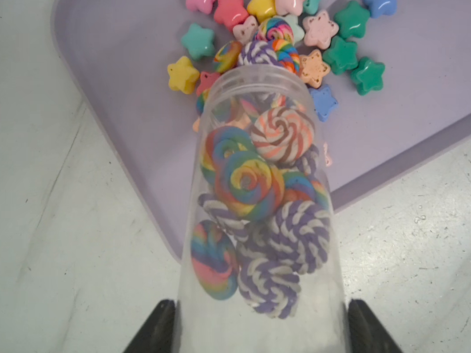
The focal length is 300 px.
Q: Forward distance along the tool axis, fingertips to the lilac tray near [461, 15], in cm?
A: Approx. 15.6 centimetres
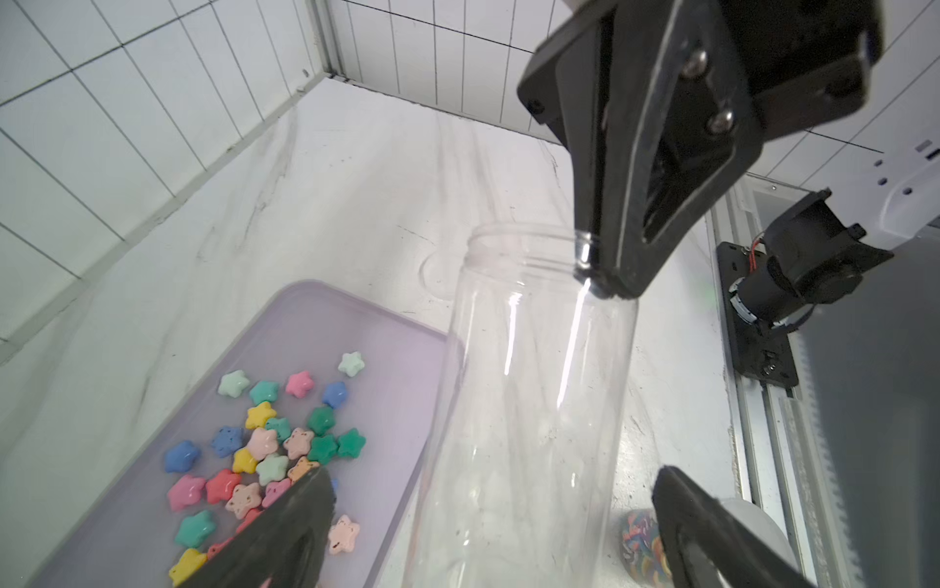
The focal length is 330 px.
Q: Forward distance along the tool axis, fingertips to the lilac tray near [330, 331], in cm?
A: Approx. 23.0 centimetres
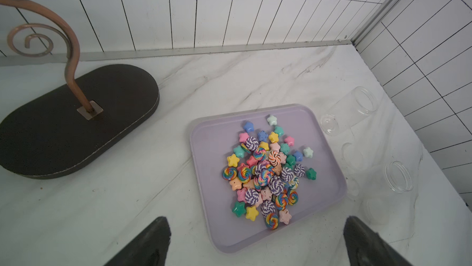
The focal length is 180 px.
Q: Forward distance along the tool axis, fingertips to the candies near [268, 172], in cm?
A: Approx. 18.9 centimetres
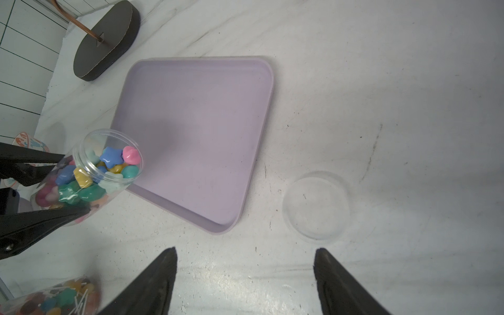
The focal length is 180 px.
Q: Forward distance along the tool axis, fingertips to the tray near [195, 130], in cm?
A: Approx. 19.7 centimetres
